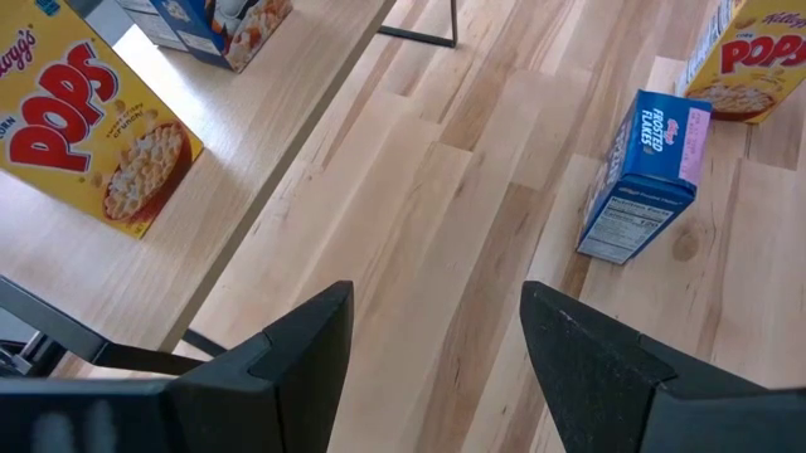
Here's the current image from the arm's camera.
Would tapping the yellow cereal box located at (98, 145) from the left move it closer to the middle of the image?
Yes.

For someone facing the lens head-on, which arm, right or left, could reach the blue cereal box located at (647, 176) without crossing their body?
Left.

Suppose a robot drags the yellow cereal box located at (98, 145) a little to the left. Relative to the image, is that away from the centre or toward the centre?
Away from the centre.

